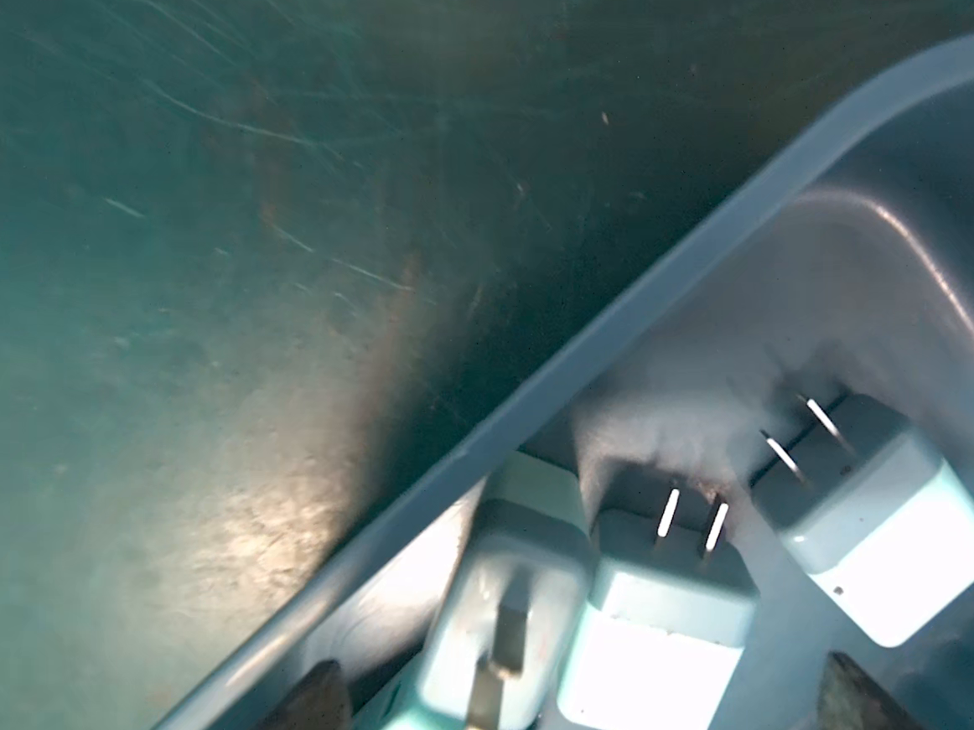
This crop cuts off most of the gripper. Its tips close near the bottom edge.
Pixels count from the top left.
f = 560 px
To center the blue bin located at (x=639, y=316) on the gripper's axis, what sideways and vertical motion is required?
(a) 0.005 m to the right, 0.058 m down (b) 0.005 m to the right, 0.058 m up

b

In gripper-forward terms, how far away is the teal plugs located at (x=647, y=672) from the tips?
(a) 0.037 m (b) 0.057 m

a

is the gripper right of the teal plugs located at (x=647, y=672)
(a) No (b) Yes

a

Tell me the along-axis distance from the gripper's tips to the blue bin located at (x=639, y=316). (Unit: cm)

2.0 cm

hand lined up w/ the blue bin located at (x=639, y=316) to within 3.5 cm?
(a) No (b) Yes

a

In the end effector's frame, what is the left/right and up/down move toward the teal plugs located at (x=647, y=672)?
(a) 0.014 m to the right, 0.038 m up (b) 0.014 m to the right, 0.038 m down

b

